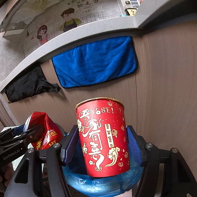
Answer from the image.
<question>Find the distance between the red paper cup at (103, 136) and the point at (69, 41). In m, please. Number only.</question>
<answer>0.360</answer>
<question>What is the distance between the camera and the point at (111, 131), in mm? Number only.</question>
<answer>86</answer>
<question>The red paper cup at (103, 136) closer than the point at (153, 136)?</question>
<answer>Yes.</answer>
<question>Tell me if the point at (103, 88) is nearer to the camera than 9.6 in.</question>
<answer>No.</answer>
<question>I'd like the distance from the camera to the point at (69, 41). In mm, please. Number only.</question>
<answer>304</answer>
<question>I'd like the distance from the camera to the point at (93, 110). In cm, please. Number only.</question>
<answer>9.6</answer>
